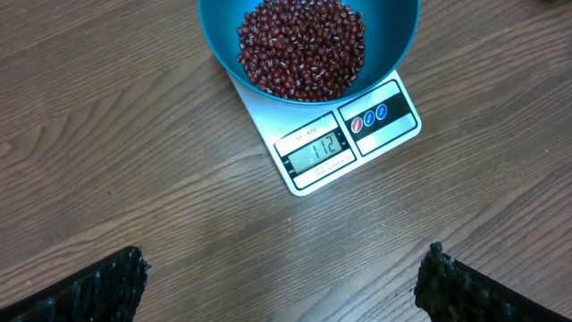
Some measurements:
Prompt: For the little red-brown beans, what's the left/right correction for the gripper in cm? A rough figure will do.
Response: right by 1 centimeter

Prompt: Tell me whether the jaws would still fall short of the little red-brown beans once pushed 30 centimeters along their axis.
A: No B: Yes
Response: A

Prompt: Do I correct left or right to get aligned with the round buttons?
A: right B: left
Response: A

Prompt: What is the depth value of the round buttons?
A: 29 centimeters B: 50 centimeters
Response: A

Prompt: How far up or down in the gripper frame must the TCP shift to be aligned with the little red-brown beans?
A: up by 5 centimeters B: down by 5 centimeters
Response: A

